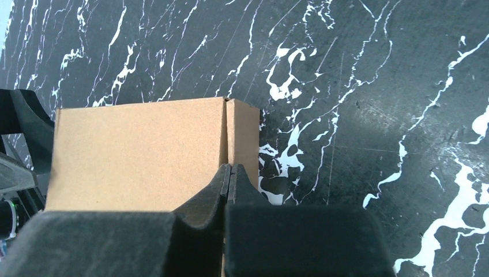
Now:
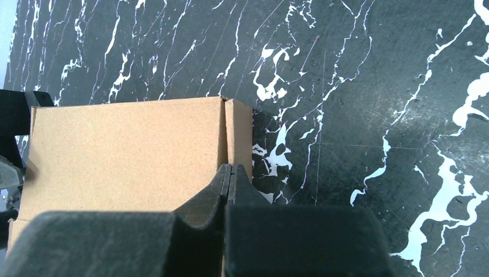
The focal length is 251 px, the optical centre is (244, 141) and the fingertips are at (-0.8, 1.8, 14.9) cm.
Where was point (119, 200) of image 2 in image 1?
[130, 196]
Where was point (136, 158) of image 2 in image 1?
[145, 157]
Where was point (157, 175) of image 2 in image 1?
[163, 173]
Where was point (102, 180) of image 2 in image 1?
[115, 178]
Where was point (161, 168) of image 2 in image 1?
[167, 167]
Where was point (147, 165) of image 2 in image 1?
[154, 164]
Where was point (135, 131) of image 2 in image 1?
[144, 131]
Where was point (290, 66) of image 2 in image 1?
[306, 66]
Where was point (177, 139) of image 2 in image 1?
[182, 139]
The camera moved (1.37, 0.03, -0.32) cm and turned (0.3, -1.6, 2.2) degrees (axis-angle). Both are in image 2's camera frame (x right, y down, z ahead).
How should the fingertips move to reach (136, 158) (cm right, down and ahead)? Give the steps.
Match in image 1: (145, 157)
Lens distortion: small
With the camera's turn undone = (145, 157) rotated by (-0.3, 1.6, -2.2) degrees = (154, 162)
Disparity in x = 154 − 136 = 18 px
Pixels from centre = 154 − 244 = -90 px
Depth = (focal length × move right − pixels from centre × move ahead) ÷ disparity = (251 × 1.37 − (-90) × (-0.32)) ÷ 18 = (343.87 − 28.8) ÷ 18 = 315.07 ÷ 18 = 17.5 cm
Right of the camera = (x − centre x) × depth ÷ focal length = (136 − 244) × 17.5 ÷ 251 = -7.5 cm
Down from the camera = (y − centre y) × depth ÷ focal length = (158 − 141) × 17.5 ÷ 251 = 1.2 cm
Offset = (right, down, depth) − fingertips = (-7.5, 1.2, 17.5) − (-0.8, 1.8, 14.9) = (-6.7, -0.6, 2.6) cm
Between the fingers? no
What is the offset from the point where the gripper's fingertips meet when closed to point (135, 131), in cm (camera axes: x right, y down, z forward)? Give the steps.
Match in image 1: (144, 131)
Lens distortion: small
With the camera's turn undone = (144, 131) rotated by (-0.3, 1.6, -2.2) degrees = (152, 136)
Disparity in x = 152 − 135 = 17 px
Pixels from centre = 152 − 244 = -92 px
Depth = (focal length × move right − pixels from centre × move ahead) ÷ disparity = (251 × 1.37 − (-92) × (-0.32)) ÷ 17 = (343.87 − 29.44) ÷ 17 = 314.43 ÷ 17 = 18.5 cm
Right of the camera = (x − centre x) × depth ÷ focal length = (135 − 244) × 18.5 ÷ 251 = -8.0 cm
Down from the camera = (y − centre y) × depth ÷ focal length = (131 − 141) × 18.5 ÷ 251 = -0.7 cm
Offset = (right, down, depth) − fingertips = (-8.0, -0.7, 18.5) − (-0.8, 1.8, 14.9) = (-7.2, -2.5, 3.6) cm
Between the fingers? no
